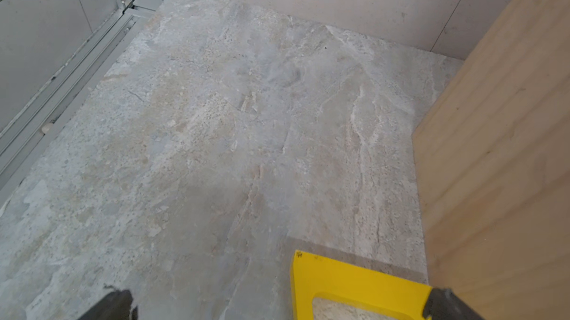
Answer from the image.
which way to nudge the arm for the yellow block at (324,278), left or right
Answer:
Right
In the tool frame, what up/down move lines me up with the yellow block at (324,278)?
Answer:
8.4cm down
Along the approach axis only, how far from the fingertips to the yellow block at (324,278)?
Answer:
7.5cm
